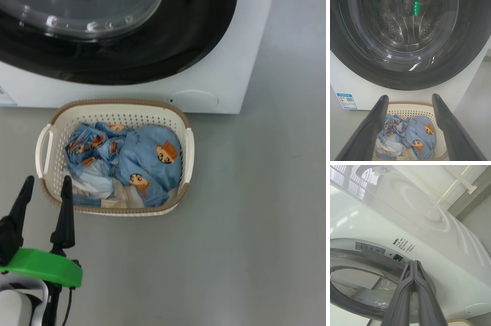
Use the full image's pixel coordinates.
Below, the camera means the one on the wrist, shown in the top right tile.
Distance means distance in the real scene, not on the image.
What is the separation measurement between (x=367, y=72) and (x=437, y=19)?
0.277 metres

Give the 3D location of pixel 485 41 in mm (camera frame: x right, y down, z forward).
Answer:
(200, -103, 285)

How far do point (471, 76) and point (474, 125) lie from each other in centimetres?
29.1

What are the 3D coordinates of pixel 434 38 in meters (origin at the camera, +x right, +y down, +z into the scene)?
(0.079, -0.137, 0.363)

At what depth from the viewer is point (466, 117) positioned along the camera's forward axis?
1.931 ft

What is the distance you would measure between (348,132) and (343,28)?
1.373ft

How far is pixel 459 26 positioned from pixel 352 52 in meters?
0.309

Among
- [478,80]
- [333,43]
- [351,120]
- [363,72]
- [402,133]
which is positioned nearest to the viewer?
[333,43]

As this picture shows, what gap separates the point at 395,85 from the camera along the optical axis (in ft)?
1.304

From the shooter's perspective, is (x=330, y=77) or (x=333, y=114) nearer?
(x=330, y=77)

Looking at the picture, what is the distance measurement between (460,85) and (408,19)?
323mm

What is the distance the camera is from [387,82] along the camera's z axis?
39.0 cm

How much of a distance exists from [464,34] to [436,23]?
96 millimetres

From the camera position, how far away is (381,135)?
416mm

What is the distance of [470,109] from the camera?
0.630 metres

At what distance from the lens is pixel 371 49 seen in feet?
1.170

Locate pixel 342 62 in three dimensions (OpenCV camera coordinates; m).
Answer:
(-0.210, -0.057, 0.348)

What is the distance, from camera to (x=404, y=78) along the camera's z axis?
0.380 metres

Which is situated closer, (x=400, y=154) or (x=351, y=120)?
(x=400, y=154)

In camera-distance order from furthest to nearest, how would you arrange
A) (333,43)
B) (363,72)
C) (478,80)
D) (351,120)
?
(478,80) > (351,120) > (363,72) > (333,43)

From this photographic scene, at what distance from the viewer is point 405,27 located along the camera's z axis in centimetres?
36.4

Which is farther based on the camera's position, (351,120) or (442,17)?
(351,120)

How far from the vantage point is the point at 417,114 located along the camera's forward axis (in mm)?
503
